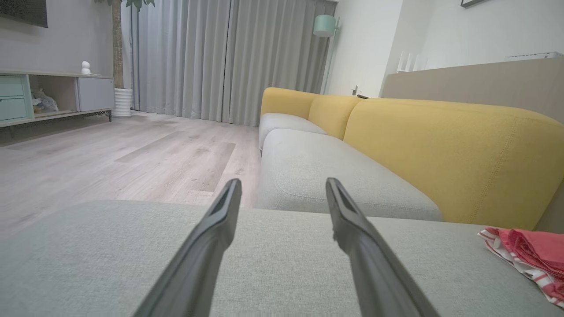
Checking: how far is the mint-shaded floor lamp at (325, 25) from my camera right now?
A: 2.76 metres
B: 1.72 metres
A
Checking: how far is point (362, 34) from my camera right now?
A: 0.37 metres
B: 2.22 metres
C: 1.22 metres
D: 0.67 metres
B
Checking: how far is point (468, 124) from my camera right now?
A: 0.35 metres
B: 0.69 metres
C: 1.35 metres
B
